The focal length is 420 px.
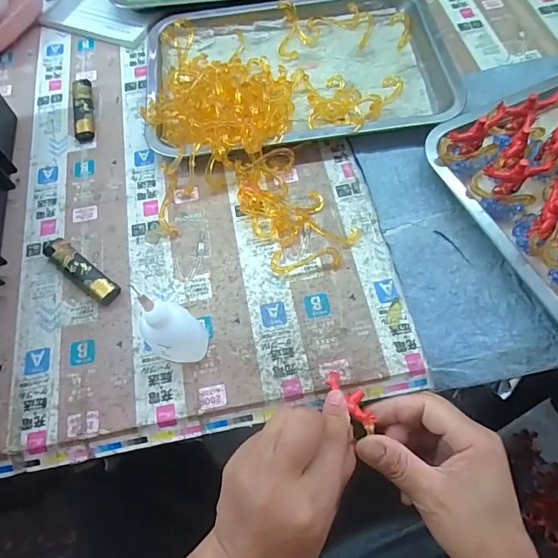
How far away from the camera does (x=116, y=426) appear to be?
1.006 ft

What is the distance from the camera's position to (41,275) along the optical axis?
36.2cm

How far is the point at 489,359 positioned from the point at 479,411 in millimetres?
720

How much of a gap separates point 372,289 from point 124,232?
0.736 ft

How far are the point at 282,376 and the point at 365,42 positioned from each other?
37.3 centimetres

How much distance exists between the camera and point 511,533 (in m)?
0.241

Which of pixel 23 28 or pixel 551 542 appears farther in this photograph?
pixel 551 542

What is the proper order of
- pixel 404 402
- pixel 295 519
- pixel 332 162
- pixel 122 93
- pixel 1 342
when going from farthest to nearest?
pixel 122 93, pixel 332 162, pixel 1 342, pixel 404 402, pixel 295 519

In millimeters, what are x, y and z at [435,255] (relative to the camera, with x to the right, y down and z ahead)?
(131, -20, 351)

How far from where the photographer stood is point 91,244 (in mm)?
374

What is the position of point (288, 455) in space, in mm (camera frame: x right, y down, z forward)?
(5, 98, 233)

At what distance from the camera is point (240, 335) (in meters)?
0.332

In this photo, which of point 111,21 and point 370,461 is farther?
point 111,21

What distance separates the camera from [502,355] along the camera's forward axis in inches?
12.36

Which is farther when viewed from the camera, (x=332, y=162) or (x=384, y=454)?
(x=332, y=162)

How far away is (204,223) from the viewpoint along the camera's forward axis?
14.85 inches

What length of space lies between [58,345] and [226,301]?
5.45 inches

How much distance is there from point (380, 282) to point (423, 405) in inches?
4.17

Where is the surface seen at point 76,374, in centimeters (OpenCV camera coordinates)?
(-15.7, 7.4, 32.4)

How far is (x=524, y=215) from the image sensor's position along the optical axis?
356 mm

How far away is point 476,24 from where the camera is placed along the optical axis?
468 millimetres

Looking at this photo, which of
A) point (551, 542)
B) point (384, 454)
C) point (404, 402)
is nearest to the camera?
point (384, 454)

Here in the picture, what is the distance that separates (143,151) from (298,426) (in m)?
0.314
